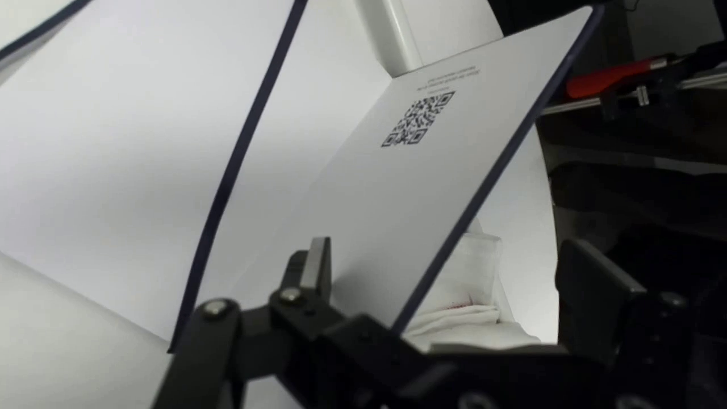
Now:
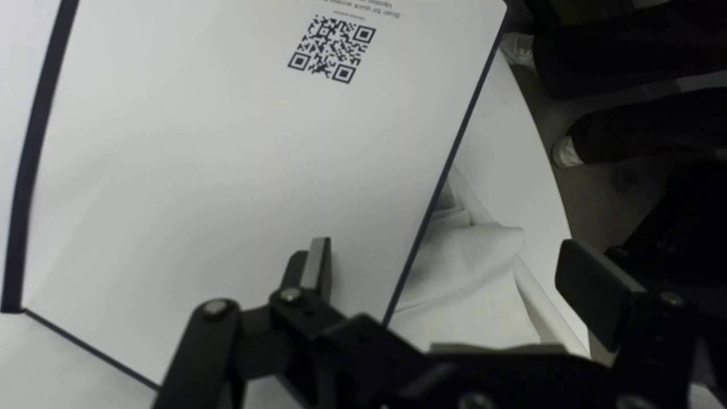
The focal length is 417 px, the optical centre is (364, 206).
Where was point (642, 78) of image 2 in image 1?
[628, 148]
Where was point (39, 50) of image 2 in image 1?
[225, 148]
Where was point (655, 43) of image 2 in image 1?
[648, 123]
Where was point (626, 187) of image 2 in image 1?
[586, 234]
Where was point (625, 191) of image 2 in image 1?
[584, 238]
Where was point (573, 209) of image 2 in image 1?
hidden
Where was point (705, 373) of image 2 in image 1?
on the gripper
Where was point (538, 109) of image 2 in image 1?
hidden
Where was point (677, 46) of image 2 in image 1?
[666, 131]
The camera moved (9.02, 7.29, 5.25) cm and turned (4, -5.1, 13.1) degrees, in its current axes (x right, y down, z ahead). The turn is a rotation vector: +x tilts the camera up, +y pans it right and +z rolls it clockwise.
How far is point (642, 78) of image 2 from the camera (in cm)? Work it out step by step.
Match in image 1: (628, 148)
Lens distortion: small
Without the rotation = (628, 148) rotated by (-4, 5.1, -13.1) degrees = (661, 109)
Parallax in y = 109 − 78 = 31 px
Pixels from centre = 109 − 206 = -97 px
Depth = (focal length × move down − pixels from centre × move ahead) ÷ parallax = (417 × 7.29 − (-97) × 5.25) ÷ 31 = (3039.93 − (-509.25)) ÷ 31 = 3549.18 ÷ 31 = 114.5 cm
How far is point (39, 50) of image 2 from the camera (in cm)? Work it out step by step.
Match in image 1: (225, 148)
Lens distortion: small
Without the rotation = (225, 148) rotated by (-4, 5.1, -13.1) degrees = (260, 206)
Parallax in x = 260 − 39 = 221 px
Pixels from centre = 260 − 364 = -104 px
Depth = (focal length × move right − pixels from centre × move ahead) ÷ parallax = (417 × 9.02 − (-104) × 5.25) ÷ 221 = (3761.34 − (-546)) ÷ 221 = 4307.34 ÷ 221 = 19.5 cm
